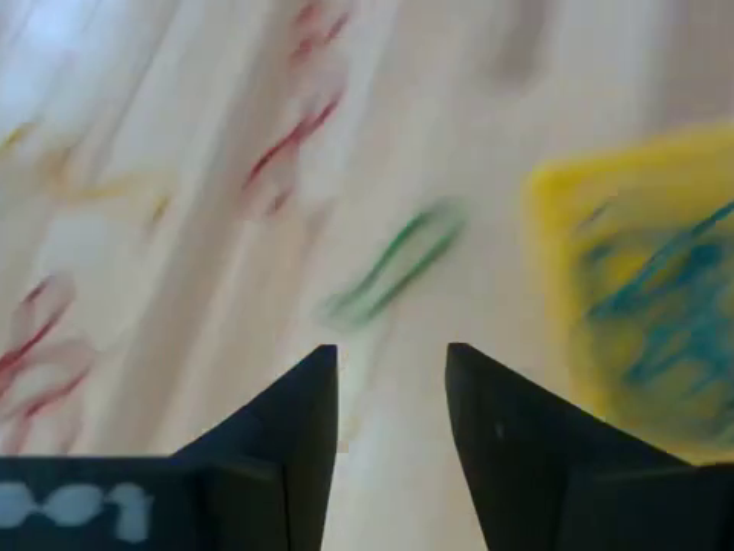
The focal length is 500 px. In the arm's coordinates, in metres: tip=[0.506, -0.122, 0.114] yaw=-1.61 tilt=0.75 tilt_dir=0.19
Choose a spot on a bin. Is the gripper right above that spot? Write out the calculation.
Bin: pixel (685, 291)
Spot straight below the gripper: (432, 421)
Offset right in the image ~ 0.104 m
Offset up in the image ~ 0.047 m
Image right, in the arm's axes = (cos(yaw), sin(yaw)) = (cos(-1.61), sin(-1.61)) = (-0.039, -0.999)
Image up, in the arm's axes = (-sin(yaw), cos(yaw)) = (0.999, -0.039)
Move = offset right * image right + offset up * image up = 0.104 * (-0.039, -0.999) + 0.047 * (0.999, -0.039) = (0.043, -0.106) m
Target = tip + move = (0.506, -0.122) + (0.043, -0.106) = (0.549, -0.228) m
Distance to move = sqrt(0.043**2 + (-0.106)**2) = 0.114 m
Lined up (within 0.02 m)? 0.114 >= 0.02, so no
